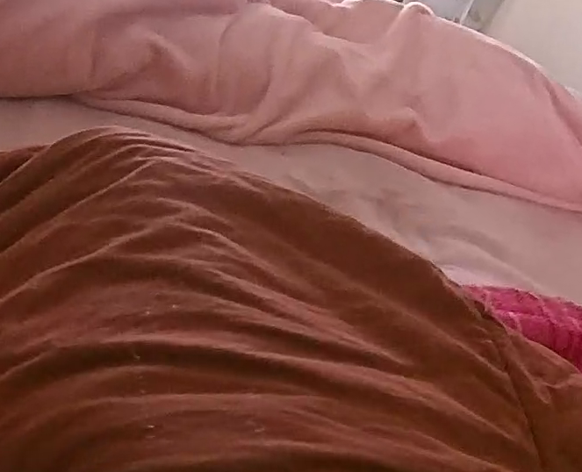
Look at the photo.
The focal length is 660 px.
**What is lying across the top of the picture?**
It is a bunched-up, soft pink blanket or duvet.

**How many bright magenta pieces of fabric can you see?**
I can see one bright magenta piece of fabric.

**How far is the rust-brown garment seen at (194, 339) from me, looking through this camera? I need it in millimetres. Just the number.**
154

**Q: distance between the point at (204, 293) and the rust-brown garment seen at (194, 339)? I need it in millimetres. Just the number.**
20

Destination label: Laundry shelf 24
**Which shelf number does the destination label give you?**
The label gives shelf number 24.

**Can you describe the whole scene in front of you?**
I see a close view of fabrics that look like they are on a bed. A wrinkled rust-brown cloth fills the lower part, with a pale pink sheet and a bunched pink cover behind it. A bit of bright magenta fabric shows at the right, and a pale wall is visible in the top right corner.

